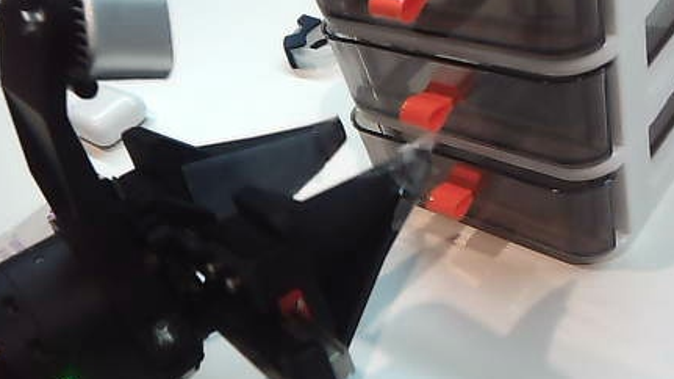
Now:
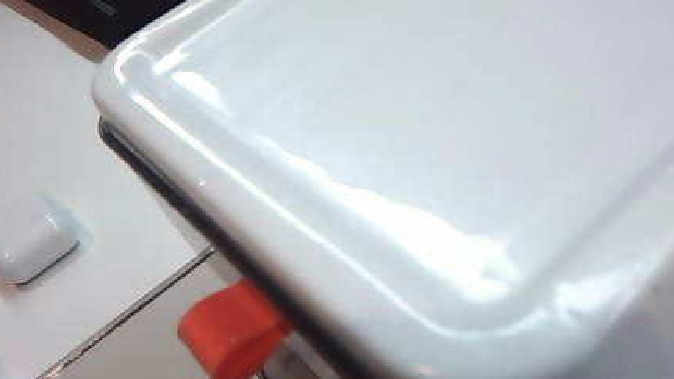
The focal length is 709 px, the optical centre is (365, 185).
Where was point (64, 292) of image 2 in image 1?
hidden
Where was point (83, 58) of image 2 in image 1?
hidden
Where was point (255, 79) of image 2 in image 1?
out of view
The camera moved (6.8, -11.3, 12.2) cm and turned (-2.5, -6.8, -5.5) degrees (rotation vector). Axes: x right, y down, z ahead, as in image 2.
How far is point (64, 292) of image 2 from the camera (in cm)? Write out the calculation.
In image 1: hidden, so can't triangulate
Depth by eye ~ 36.4 cm
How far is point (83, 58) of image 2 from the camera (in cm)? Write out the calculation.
In image 1: hidden, so can't triangulate
Depth by eye ~ 56.1 cm
